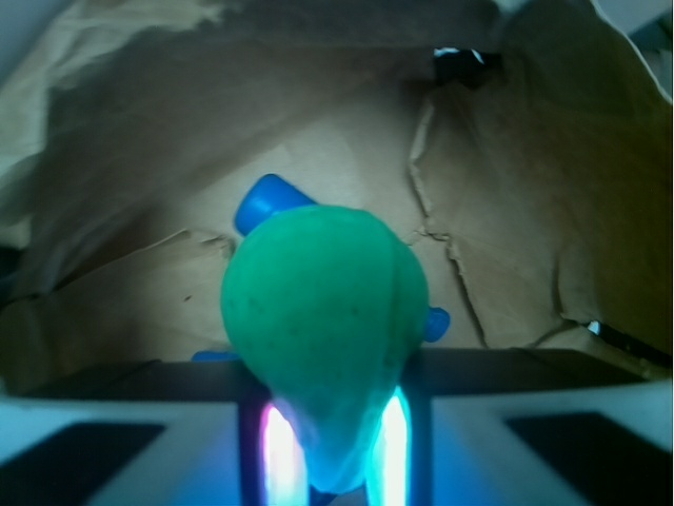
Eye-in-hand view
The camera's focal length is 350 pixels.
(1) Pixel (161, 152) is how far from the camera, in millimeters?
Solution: Roughly 156mm.
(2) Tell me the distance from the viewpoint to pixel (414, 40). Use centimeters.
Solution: Roughly 12.5cm.
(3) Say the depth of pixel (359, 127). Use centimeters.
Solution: Roughly 18.2cm.
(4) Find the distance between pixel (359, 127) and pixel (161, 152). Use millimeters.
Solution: Roughly 99mm.
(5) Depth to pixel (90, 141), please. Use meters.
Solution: Roughly 0.118m.
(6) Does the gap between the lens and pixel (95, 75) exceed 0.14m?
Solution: No.
